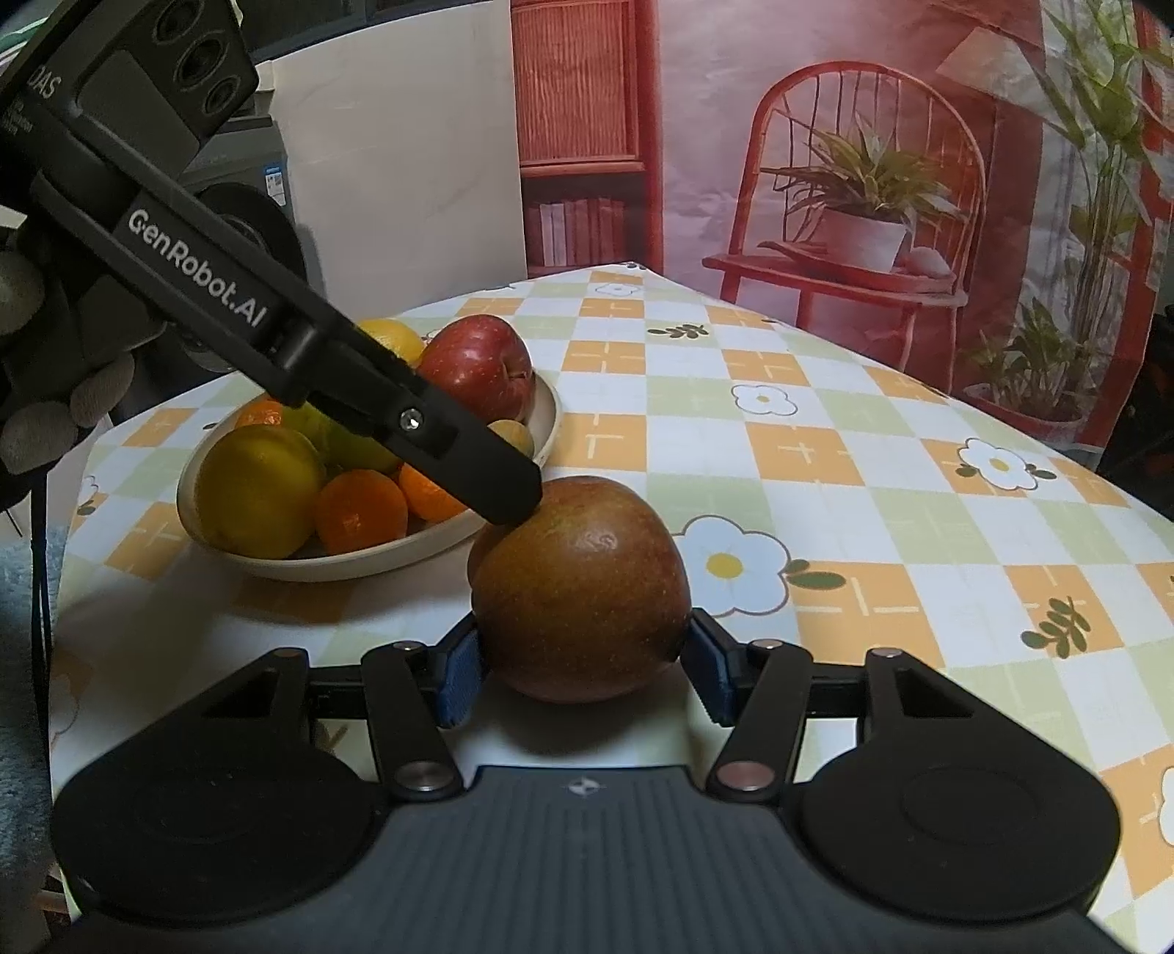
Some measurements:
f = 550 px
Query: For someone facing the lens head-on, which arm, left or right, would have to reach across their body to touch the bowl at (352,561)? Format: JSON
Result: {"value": "left"}
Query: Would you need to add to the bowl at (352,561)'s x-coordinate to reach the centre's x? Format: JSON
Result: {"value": "yes"}
